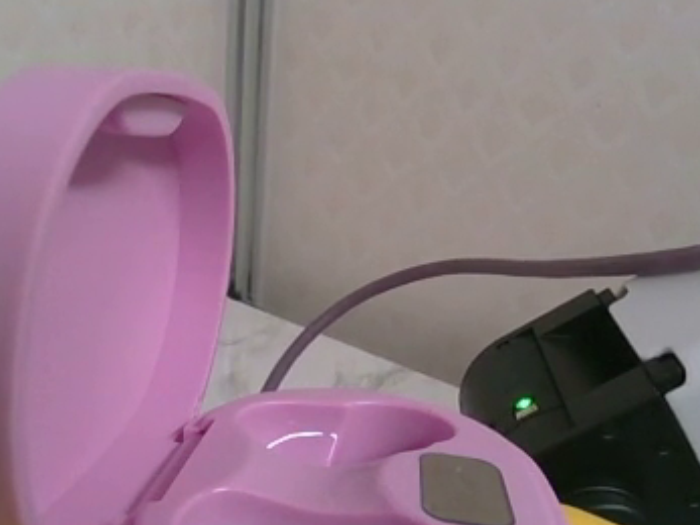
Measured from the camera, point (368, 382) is 756 millimeters away.
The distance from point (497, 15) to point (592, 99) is 114 millimeters.
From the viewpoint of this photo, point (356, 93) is 813 millimeters away.
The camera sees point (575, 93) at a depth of 699 millimeters.
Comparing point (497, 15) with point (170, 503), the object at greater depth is point (497, 15).
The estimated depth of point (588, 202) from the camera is 720 millimeters.
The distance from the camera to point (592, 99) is 693 millimeters.
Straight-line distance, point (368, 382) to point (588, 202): 264 millimeters.
